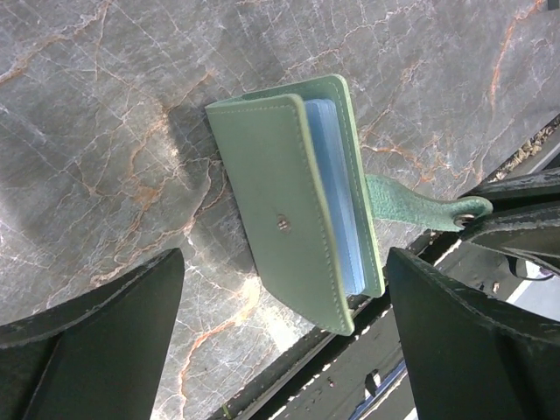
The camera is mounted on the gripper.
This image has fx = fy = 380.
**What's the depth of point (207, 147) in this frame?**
0.195 meters

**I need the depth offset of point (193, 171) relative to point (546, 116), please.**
-0.178 meters

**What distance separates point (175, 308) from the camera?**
0.140 meters

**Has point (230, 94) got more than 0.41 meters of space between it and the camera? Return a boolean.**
false

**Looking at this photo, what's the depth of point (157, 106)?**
0.179 meters

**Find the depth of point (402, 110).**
0.264 meters

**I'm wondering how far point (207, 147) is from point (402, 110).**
0.146 meters

